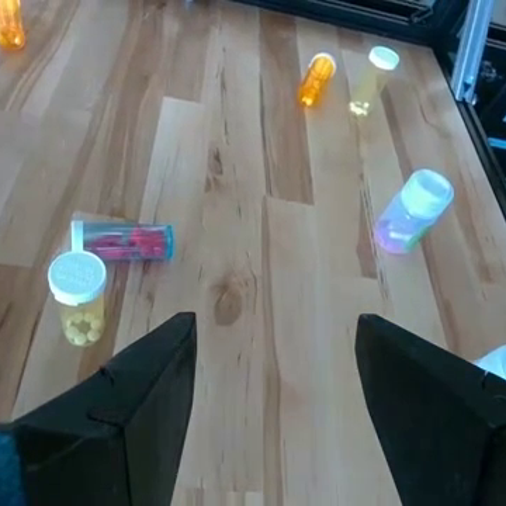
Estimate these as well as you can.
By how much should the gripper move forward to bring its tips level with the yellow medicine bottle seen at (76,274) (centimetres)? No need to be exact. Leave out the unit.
10
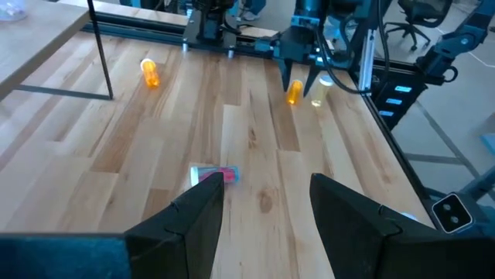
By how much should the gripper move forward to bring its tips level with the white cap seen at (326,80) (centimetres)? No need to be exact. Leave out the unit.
40
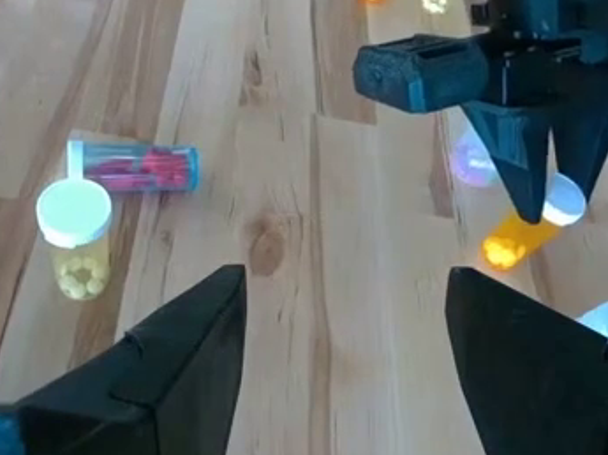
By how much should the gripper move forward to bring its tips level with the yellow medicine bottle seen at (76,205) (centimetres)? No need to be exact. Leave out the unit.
11
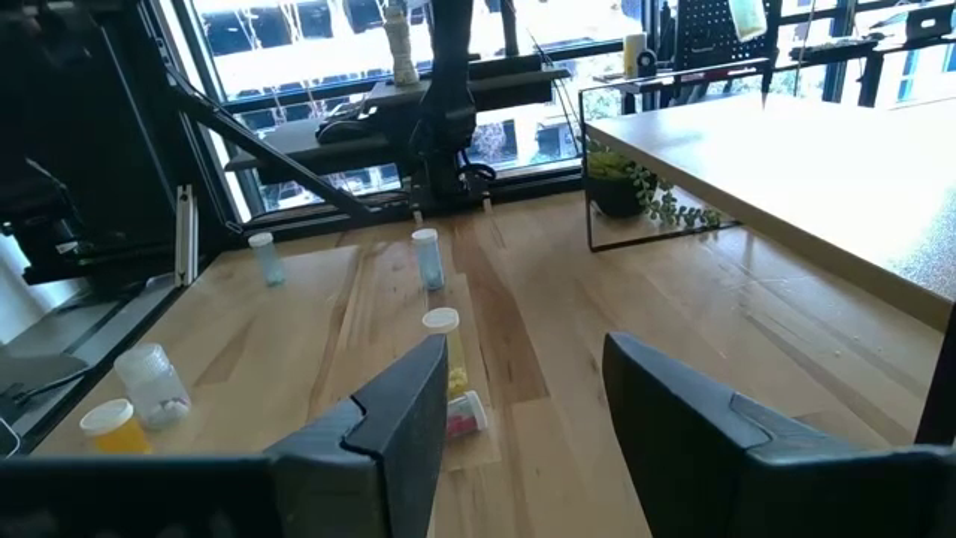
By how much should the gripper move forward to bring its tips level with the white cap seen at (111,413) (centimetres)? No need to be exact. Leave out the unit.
16
